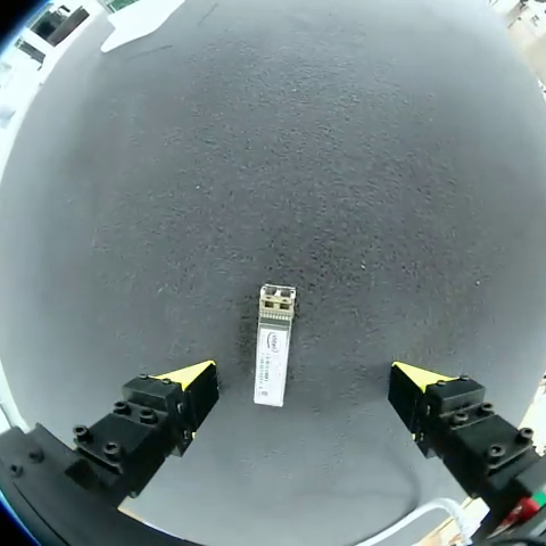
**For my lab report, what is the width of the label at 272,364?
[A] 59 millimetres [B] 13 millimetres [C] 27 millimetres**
B

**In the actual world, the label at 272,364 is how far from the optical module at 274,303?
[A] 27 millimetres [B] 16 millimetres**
A

